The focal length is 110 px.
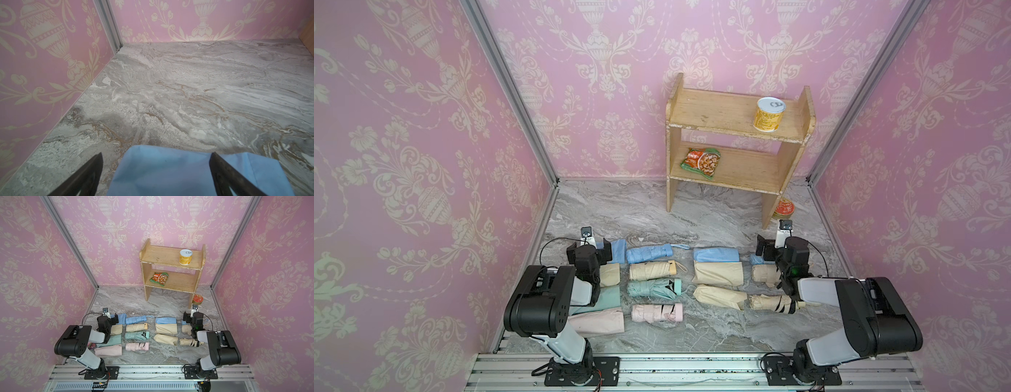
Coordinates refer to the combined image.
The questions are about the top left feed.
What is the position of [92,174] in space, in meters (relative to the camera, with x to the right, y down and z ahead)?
(-0.047, 0.055, 0.082)

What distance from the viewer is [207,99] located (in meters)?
0.202

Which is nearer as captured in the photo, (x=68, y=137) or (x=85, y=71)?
(x=68, y=137)

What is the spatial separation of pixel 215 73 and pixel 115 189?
0.852ft

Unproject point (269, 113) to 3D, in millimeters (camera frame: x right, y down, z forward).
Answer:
(176, 25, 171)

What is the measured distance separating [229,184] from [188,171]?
0.057 m

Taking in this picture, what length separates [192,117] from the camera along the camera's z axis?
183 mm

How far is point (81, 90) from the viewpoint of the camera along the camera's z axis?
1.081 feet

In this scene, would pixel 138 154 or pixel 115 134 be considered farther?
pixel 115 134

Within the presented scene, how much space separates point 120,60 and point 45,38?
0.165 meters

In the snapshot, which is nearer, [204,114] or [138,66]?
[204,114]

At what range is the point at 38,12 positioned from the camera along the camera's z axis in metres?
0.221

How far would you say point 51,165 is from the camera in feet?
0.523

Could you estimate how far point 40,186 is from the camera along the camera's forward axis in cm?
14.4

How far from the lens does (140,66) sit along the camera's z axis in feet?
0.987

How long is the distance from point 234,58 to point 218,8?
0.160 metres

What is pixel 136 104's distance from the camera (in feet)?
0.709

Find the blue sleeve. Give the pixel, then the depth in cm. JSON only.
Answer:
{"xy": [169, 173], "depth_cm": 12.1}
